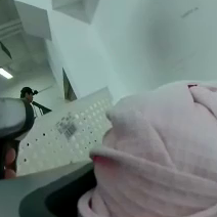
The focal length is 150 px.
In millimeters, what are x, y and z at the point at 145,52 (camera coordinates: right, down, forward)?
(114, -179, 468)

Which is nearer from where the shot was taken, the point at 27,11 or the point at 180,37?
the point at 180,37

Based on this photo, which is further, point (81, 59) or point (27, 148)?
point (81, 59)

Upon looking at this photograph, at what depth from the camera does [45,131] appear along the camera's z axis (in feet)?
0.865

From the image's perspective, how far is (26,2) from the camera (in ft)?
2.352

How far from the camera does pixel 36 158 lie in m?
0.239

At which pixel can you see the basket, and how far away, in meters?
[67, 130], 0.297 meters

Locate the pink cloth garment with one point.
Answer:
(179, 127)

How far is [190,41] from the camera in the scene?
289 millimetres

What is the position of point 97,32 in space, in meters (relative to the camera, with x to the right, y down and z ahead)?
(-0.069, -0.377, 0.743)

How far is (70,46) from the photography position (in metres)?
0.772

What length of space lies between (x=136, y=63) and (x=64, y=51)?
40.8 cm

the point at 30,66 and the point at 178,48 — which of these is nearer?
the point at 178,48

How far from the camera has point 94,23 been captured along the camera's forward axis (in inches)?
28.53

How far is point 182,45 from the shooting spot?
31.6 cm

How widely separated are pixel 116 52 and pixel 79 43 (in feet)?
0.782

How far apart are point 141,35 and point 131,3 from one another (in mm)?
104

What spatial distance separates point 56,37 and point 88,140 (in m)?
0.637

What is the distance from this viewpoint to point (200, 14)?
9.25 inches
